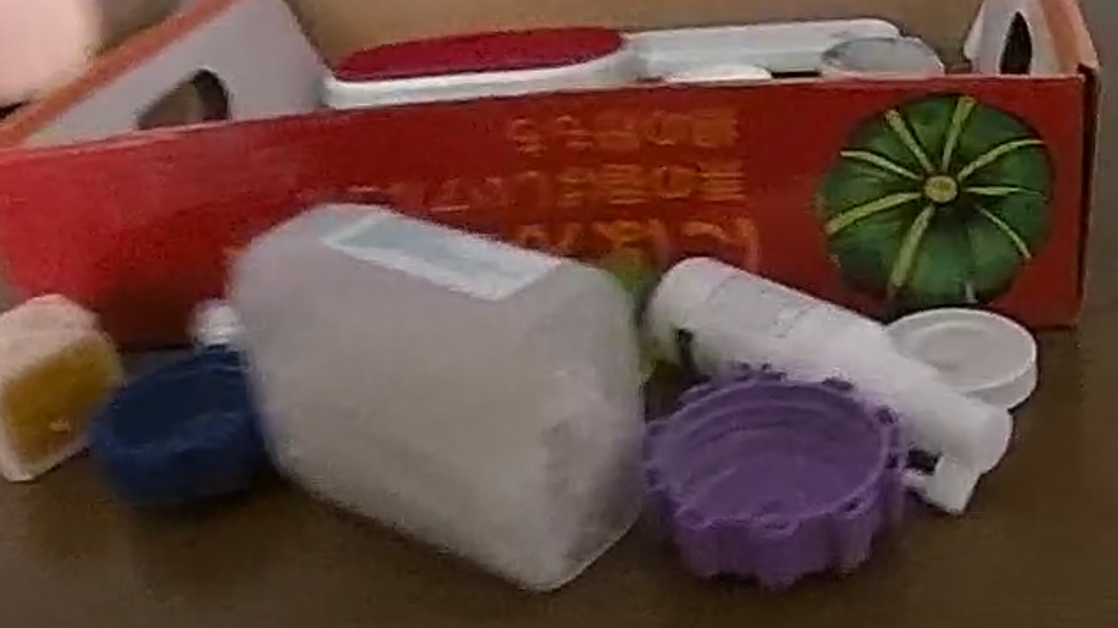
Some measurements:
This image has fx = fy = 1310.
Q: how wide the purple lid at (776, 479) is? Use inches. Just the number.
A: 2.0
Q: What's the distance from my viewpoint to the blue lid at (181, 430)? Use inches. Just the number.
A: 12.1
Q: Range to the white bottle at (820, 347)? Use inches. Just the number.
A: 11.4
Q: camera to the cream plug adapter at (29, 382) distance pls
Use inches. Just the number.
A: 12.2
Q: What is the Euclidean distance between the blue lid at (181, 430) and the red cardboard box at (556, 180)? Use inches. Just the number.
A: 4.5
